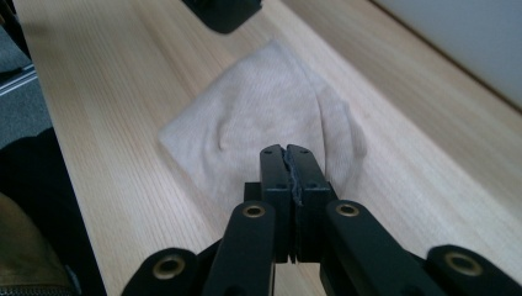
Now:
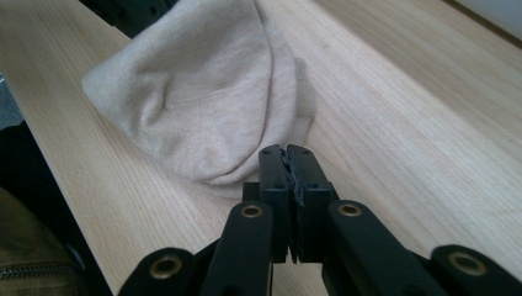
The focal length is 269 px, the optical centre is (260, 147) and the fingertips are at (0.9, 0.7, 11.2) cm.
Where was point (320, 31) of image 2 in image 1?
[362, 100]
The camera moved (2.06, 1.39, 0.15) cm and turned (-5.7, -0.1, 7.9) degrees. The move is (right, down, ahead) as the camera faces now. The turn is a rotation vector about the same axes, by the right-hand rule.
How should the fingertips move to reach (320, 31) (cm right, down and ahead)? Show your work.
In image 1: (362, 100)
Lens distortion: small
Corrected for the turn = (362, 100) rotated by (5.7, 0.1, -7.9) degrees = (356, 58)
Disparity in x = 356 - 320 = 36 px
Pixels from centre = 356 - 260 = 96 px
Depth = (focal length * move right - pixels from centre * move ahead) / disparity = (269 * 2.06 - 96 * 0.15) / 36 = (554.14 - 14.4) / 36 = 539.74 / 36 = 15.0 cm
Right of the camera = (x - centre x) * depth / focal length = (320 - 260) * 15.0 / 269 = 3.3 cm
Down from the camera = (y - centre y) * depth / focal length = (31 - 147) * 15.0 / 269 = -6.5 cm
Offset = (right, down, depth) - fingertips = (3.3, -6.5, 15.0) - (0.9, 0.7, 11.2) = (2.4, -7.2, 3.8) cm
Between the fingers? no
